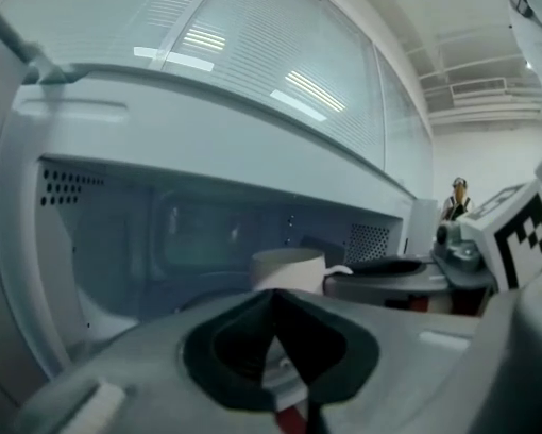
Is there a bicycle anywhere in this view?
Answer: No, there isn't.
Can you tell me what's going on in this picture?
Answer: A wide-angle view from a gripper shows its dark fingertips in front of a white cup and an open, microwave-like compartment, with glass panels and ceiling lights above.
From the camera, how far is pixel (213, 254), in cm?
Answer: 32.8 cm
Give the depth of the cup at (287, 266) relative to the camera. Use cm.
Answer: 13.8 cm
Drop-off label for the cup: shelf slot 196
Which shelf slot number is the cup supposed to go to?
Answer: The cup should go to shelf slot 196.
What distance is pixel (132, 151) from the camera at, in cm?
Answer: 5.3 cm
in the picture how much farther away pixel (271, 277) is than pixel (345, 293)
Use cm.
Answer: 2.1 cm
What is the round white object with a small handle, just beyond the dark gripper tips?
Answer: A white cup.
